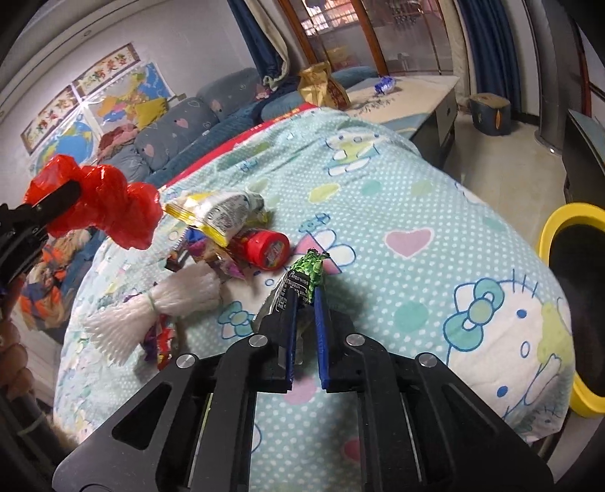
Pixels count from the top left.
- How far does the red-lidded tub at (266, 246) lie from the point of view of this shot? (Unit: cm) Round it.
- 18cm
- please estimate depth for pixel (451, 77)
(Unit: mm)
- 917mm
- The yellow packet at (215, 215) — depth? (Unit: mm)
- 186mm
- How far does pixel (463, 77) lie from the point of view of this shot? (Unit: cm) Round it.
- 109cm
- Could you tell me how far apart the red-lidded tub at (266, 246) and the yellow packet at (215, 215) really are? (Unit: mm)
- 52mm
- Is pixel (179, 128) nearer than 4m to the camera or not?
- yes
